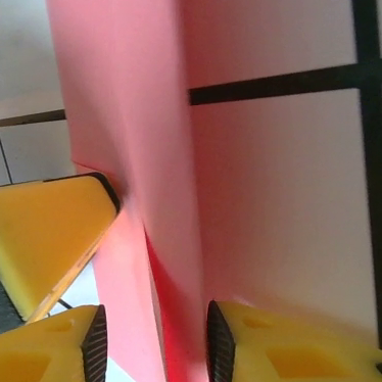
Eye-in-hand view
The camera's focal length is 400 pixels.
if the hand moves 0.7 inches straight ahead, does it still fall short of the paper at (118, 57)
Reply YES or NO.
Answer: YES
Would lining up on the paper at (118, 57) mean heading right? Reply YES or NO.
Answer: NO
